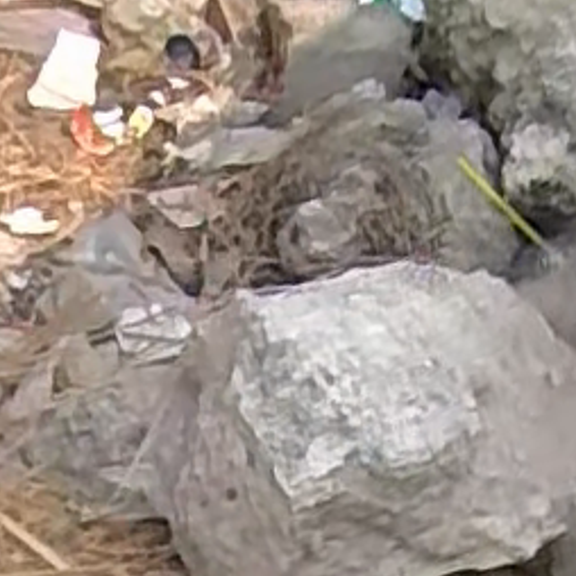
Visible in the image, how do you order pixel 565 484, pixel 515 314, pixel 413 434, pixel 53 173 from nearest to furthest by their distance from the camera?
pixel 413 434 < pixel 565 484 < pixel 515 314 < pixel 53 173

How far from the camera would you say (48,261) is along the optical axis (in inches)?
49.29

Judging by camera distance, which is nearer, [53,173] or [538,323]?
[538,323]

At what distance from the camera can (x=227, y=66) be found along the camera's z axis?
152.3 cm

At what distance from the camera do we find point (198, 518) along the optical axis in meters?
0.93

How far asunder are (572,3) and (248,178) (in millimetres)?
365

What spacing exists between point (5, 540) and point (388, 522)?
299 mm

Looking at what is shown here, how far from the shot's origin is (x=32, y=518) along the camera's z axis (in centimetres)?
101.7

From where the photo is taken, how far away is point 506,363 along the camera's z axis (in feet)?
3.39

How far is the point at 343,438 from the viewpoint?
0.84 m

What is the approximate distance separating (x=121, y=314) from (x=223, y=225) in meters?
0.17

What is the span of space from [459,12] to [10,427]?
0.61m

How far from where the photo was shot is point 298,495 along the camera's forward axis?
82.8cm

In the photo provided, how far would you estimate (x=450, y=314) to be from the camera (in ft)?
3.33

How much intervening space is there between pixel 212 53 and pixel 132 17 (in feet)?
0.35

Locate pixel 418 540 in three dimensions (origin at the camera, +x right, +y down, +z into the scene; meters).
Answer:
(0.088, 0.171, 0.885)

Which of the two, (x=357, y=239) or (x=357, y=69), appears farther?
(x=357, y=69)

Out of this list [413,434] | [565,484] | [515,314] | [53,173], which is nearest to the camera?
[413,434]

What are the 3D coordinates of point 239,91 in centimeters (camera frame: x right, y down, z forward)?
(-5.5, -22.1, 149.8)

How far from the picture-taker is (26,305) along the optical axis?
3.891ft

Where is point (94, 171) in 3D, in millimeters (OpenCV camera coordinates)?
(-199, -119, 1365)

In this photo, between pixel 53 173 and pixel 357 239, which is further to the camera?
pixel 53 173

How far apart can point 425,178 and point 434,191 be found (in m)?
0.02
